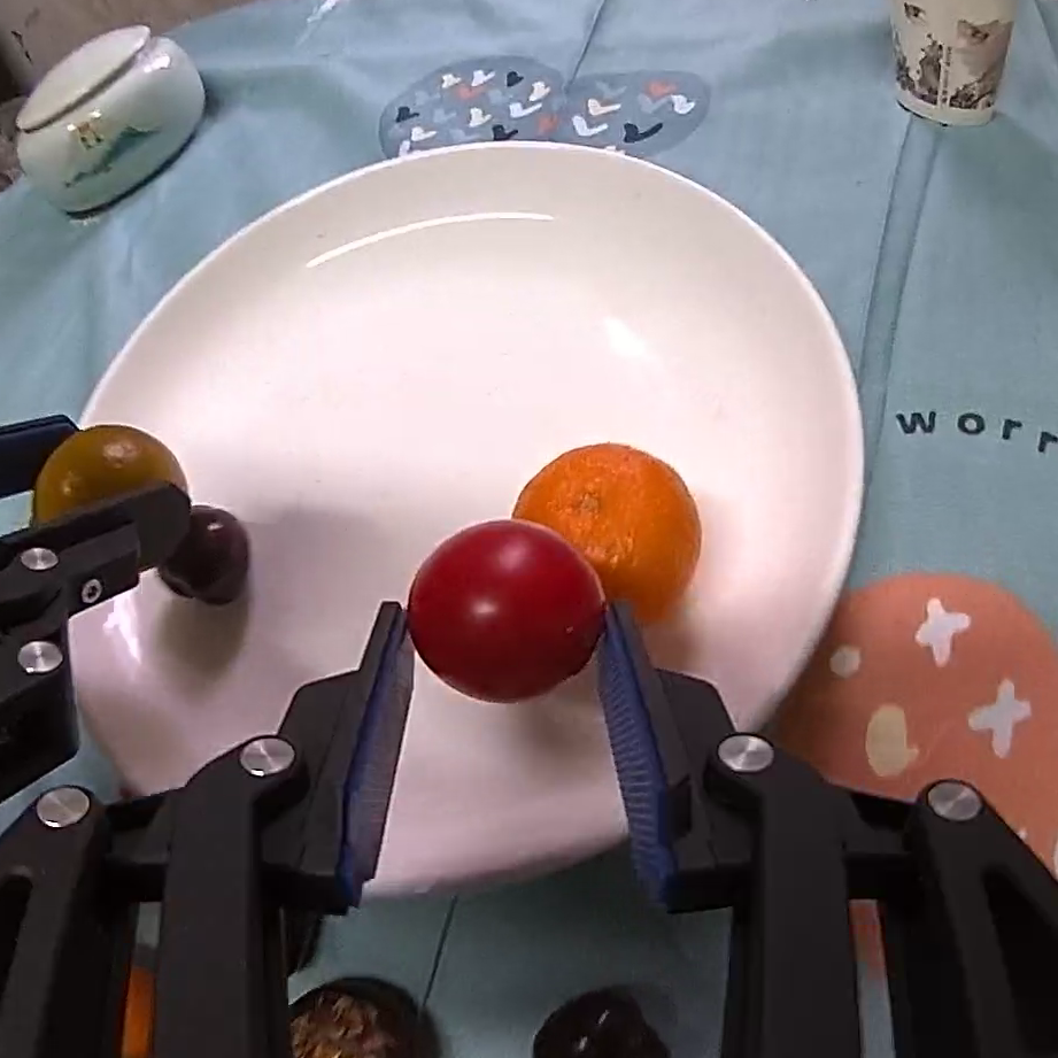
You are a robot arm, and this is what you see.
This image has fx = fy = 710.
1. If the small dark fruit located at (208, 566) and the red fruit located at (502, 603) were accidentally swapped, on which side of the red fruit located at (502, 603) would the small dark fruit located at (208, 566) then be, left or right?
right
2. If the camera's view of one object were obstructed by the other after lining them up, which would be doing the obstructing, the red fruit located at (502, 603) or the small dark fruit located at (208, 566)?
the red fruit
3. If the red fruit located at (502, 603) rolls and bumps the small dark fruit located at (208, 566), does the small dark fruit located at (208, 566) get pushed right or left as the camera sees it?
left
